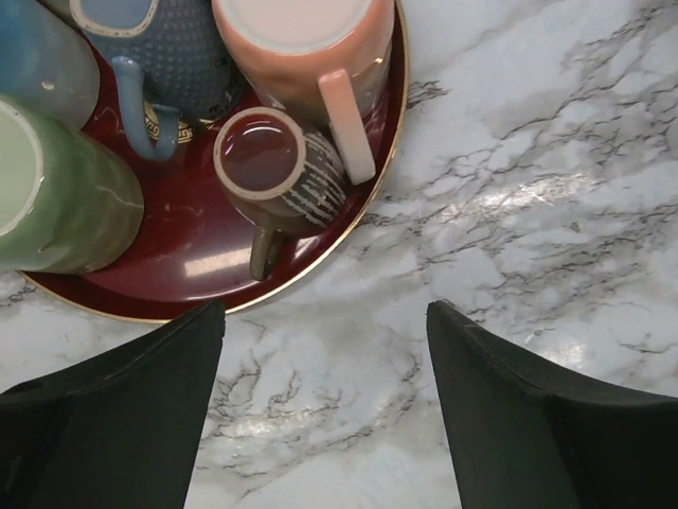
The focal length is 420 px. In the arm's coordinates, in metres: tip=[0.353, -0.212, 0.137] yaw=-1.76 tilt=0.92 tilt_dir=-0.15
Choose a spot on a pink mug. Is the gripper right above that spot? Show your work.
Pink mug: pixel (314, 57)
Going straight down, the gripper lands at: (343, 297)
Gap right in the image ≈ -0.006 m
Gap up in the image ≈ 0.108 m
Image right, in the arm's axes = (cos(yaw), sin(yaw)) = (cos(-1.76), sin(-1.76)) = (-0.188, -0.982)
Image up, in the arm's axes = (-sin(yaw), cos(yaw)) = (0.982, -0.188)
Move = gap right × image right + gap up × image up = -0.006 × (-0.188, -0.982) + 0.108 × (0.982, -0.188) = (0.107, -0.014) m
Target = tip + move = (0.353, -0.212) + (0.107, -0.014) = (0.460, -0.226) m
Distance to move = √(0.107² + (-0.014)²) = 0.108 m
Lined up (within 0.02 m)? 0.108 ≥ 0.02, so no
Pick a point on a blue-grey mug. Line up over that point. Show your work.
Blue-grey mug: pixel (165, 52)
Going straight down, the gripper lands at: (343, 297)
Gap right in the image ≈ -0.080 m
Gap up in the image ≈ 0.121 m
Image right, in the arm's axes = (cos(yaw), sin(yaw)) = (cos(-1.76), sin(-1.76)) = (-0.188, -0.982)
Image up, in the arm's axes = (-sin(yaw), cos(yaw)) = (0.982, -0.188)
Move = gap right × image right + gap up × image up = -0.080 × (-0.188, -0.982) + 0.121 × (0.982, -0.188) = (0.134, 0.056) m
Target = tip + move = (0.353, -0.212) + (0.134, 0.056) = (0.487, -0.156) m
Distance to move = √(0.134² + 0.056²) = 0.145 m
Lined up to begin with (within 0.02 m)? 0.145 ≥ 0.02, so no
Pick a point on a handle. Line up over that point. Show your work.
Handle: pixel (346, 126)
Going straight down, the gripper lands at: (343, 297)
Gap right in the image ≈ 0.006 m
Gap up in the image ≈ 0.086 m
Image right, in the arm's axes = (cos(yaw), sin(yaw)) = (cos(-1.76), sin(-1.76)) = (-0.188, -0.982)
Image up, in the arm's axes = (-sin(yaw), cos(yaw)) = (0.982, -0.188)
Move = gap right × image right + gap up × image up = 0.006 × (-0.188, -0.982) + 0.086 × (0.982, -0.188) = (0.083, -0.022) m
Target = tip + move = (0.353, -0.212) + (0.083, -0.022) = (0.436, -0.234) m
Distance to move = √(0.083² + (-0.022)²) = 0.086 m
Lined up to begin with (within 0.02 m)? 0.086 ≥ 0.02, so no
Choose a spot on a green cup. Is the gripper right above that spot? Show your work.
Green cup: pixel (71, 198)
Going straight down, the gripper lands at: (343, 297)
Gap right in the image ≈ -0.127 m
Gap up in the image ≈ 0.051 m
Image right, in the arm's axes = (cos(yaw), sin(yaw)) = (cos(-1.76), sin(-1.76)) = (-0.188, -0.982)
Image up, in the arm's axes = (-sin(yaw), cos(yaw)) = (0.982, -0.188)
Move = gap right × image right + gap up × image up = -0.127 × (-0.188, -0.982) + 0.051 × (0.982, -0.188) = (0.074, 0.115) m
Target = tip + move = (0.353, -0.212) + (0.074, 0.115) = (0.427, -0.097) m
Distance to move = √(0.074² + 0.115²) = 0.137 m
Lined up (within 0.02 m)? 0.137 ≥ 0.02, so no
